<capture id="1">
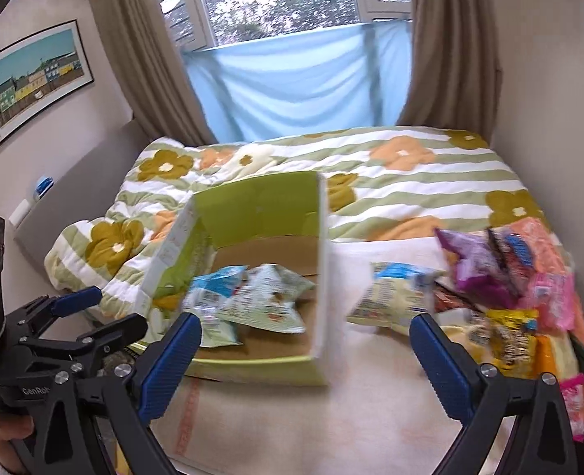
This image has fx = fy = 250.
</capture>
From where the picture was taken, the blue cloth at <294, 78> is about 127.4 centimeters away.
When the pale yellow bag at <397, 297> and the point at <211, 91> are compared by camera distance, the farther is the point at <211, 91>.
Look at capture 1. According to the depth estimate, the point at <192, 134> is 143.2 centimeters from the camera.
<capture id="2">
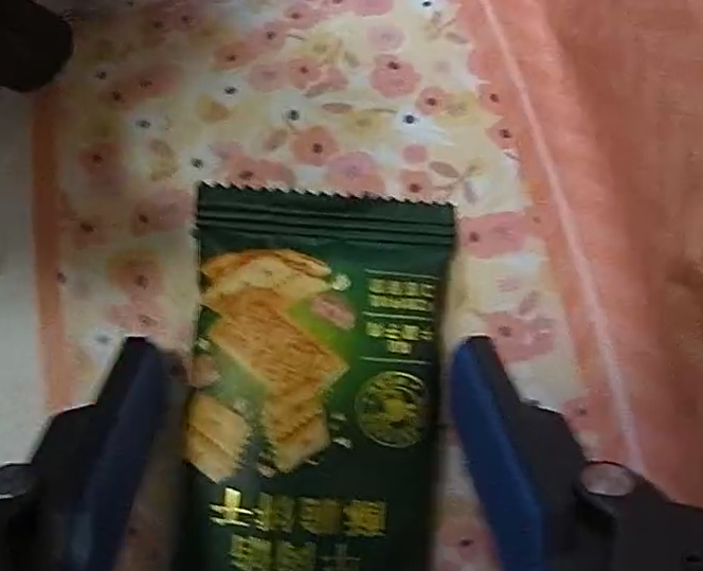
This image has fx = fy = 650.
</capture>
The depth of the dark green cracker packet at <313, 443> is 11.7 centimeters.
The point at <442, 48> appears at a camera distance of 14.8 centimeters.
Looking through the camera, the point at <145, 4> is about 14.8 centimeters away.
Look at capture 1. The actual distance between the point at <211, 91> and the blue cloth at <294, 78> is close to 53.5 centimeters.
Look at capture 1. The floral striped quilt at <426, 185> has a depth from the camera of 79.0 centimeters.
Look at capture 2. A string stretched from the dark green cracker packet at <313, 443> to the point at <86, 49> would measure 10.7 centimeters.
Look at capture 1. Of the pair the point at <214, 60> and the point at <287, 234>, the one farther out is the point at <214, 60>.
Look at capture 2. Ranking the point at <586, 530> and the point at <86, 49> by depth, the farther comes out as the point at <86, 49>.
